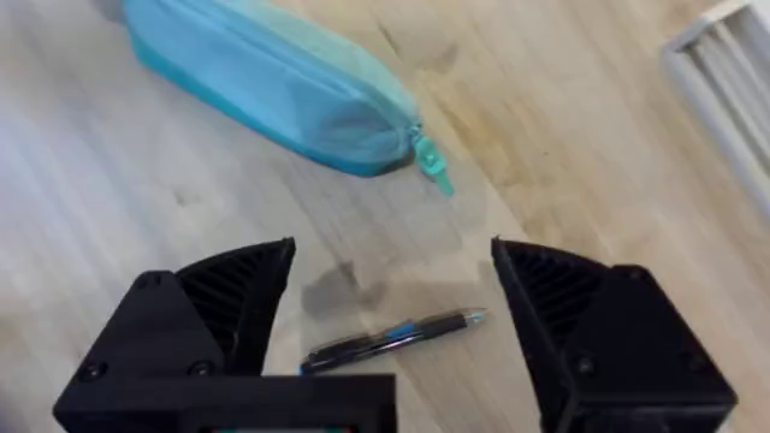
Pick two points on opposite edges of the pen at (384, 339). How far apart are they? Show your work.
Real size ≈ 14.5 cm
Opposite edges: (300, 364), (485, 311)
Size in the image = √((485 - 300)² + (364 - 311)²) = 192 px
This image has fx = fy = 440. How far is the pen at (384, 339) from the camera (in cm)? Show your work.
Depth = focal length · real size / size in the image = 440 · 14.5 / 192 = 33.2 cm
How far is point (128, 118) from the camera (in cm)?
34.9
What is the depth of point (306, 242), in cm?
34.2
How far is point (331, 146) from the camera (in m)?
0.31
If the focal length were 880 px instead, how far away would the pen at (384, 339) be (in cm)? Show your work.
Depth = focal length · real size / size in the image = 880 · 14.5 / 192 = 66.5 cm
